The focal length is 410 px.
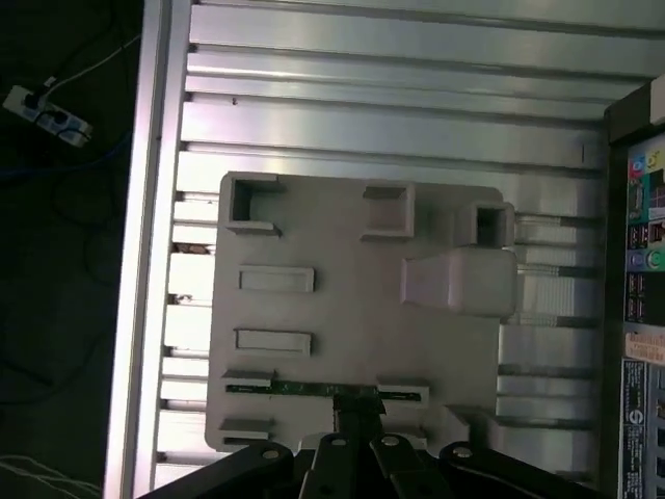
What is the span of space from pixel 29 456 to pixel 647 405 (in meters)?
1.397

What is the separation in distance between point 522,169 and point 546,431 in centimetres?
20.6

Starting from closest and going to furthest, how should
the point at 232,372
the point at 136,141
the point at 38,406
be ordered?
the point at 232,372 → the point at 136,141 → the point at 38,406

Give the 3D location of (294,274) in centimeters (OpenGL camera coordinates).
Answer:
(-2.6, -1.4, -30.0)

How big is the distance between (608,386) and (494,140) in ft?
0.668

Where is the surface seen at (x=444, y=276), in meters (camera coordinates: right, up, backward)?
(0.051, -0.009, -0.187)

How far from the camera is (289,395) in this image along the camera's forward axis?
304mm

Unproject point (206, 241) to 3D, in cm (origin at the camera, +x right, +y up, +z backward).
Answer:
(-9.6, 1.1, -31.7)

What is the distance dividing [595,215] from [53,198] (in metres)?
1.277

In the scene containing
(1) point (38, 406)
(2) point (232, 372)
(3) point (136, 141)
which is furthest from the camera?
(1) point (38, 406)

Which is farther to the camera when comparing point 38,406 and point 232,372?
point 38,406

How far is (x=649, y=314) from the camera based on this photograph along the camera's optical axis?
0.921 ft

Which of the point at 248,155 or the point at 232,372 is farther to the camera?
the point at 248,155

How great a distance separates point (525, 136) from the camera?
32.7 centimetres

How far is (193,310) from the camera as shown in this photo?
314mm

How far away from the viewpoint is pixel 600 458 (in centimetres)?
29.9

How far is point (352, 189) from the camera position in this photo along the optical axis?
31.3cm

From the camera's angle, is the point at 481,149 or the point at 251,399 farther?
the point at 481,149

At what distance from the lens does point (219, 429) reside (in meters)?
0.281

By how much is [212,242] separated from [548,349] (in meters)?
0.273

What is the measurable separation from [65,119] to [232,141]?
3.531 ft

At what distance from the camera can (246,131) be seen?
32.2 cm

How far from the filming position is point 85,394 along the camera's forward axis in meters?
1.114
